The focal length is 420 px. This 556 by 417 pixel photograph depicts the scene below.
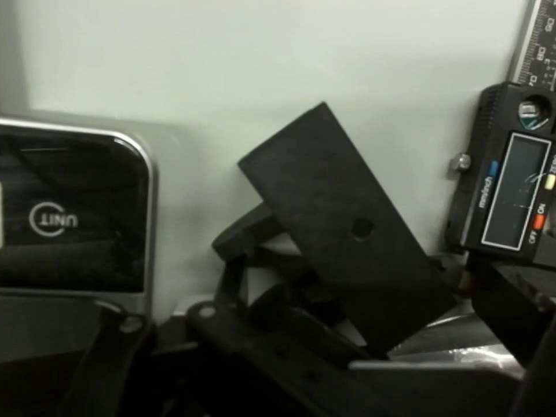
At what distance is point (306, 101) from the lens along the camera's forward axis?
15.7 centimetres

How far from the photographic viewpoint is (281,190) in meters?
0.126

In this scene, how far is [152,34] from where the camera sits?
0.498ft

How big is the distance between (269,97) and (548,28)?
0.102 meters

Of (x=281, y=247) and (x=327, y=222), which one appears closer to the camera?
(x=327, y=222)

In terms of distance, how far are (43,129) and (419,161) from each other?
0.435ft

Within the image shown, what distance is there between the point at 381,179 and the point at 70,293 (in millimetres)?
120

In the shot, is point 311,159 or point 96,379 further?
point 311,159

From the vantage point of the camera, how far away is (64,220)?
145 millimetres

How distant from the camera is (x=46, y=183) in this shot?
0.143 meters

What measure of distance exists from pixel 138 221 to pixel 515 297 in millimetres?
125

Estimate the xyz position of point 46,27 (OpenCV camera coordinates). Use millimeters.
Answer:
(-81, -63, 150)

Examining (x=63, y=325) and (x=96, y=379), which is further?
(x=63, y=325)

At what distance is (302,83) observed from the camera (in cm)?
15.6

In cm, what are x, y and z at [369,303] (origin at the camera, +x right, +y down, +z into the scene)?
(2.8, 2.9, 13.1)

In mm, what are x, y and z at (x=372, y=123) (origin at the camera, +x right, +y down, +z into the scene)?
(35, -32, 159)

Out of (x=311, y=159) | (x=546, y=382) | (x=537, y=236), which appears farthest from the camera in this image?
(x=537, y=236)

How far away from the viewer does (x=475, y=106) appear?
15.9cm

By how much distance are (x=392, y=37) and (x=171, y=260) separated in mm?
117

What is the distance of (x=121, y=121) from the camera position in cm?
15.6

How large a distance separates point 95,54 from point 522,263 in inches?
6.81

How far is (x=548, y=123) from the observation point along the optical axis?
5.88 inches

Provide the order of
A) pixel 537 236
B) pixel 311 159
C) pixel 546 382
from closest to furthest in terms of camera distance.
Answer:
pixel 546 382 < pixel 311 159 < pixel 537 236
